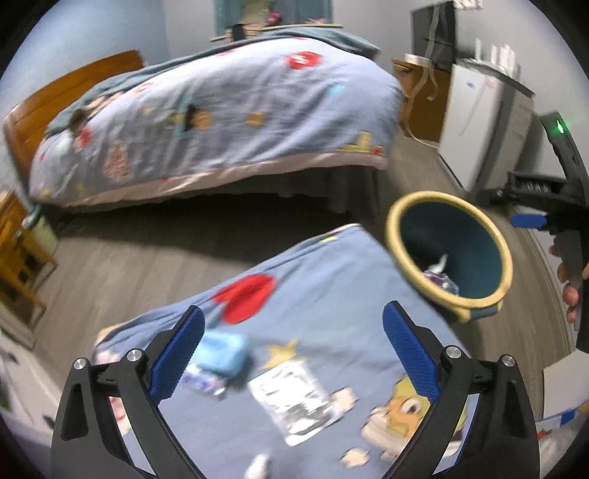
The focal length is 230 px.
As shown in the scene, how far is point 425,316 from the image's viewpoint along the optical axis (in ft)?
0.867

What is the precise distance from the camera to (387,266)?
32.0 cm

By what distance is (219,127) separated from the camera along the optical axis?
18.14 inches

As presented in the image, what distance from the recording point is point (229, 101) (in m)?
0.431

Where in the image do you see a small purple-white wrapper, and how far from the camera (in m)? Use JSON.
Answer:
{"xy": [203, 382], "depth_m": 0.225}

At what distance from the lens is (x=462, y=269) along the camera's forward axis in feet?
1.371

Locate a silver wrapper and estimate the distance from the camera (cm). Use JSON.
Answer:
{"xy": [294, 401], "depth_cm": 21.0}

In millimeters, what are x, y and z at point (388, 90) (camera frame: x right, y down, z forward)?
(174, -285, 325)

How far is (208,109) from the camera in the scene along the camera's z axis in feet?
1.469

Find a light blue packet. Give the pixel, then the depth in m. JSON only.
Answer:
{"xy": [220, 353], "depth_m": 0.229}

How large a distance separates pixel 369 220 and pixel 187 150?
0.536 m

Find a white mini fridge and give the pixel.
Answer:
(475, 121)

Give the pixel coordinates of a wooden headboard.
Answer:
[55,95]

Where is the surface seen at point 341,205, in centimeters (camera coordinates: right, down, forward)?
(11.8, -9.7, 55.8)

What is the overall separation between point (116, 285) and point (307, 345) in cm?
72.9

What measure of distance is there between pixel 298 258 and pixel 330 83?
327 mm

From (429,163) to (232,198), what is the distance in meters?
0.987

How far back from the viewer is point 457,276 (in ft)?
1.433

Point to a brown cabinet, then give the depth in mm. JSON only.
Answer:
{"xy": [423, 103], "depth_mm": 996}

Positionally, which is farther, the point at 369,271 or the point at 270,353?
the point at 369,271

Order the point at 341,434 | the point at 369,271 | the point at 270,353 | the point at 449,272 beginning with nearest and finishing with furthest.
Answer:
the point at 341,434 < the point at 270,353 < the point at 369,271 < the point at 449,272

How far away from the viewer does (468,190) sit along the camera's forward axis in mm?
737

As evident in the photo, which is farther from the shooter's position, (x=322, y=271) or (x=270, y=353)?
(x=322, y=271)
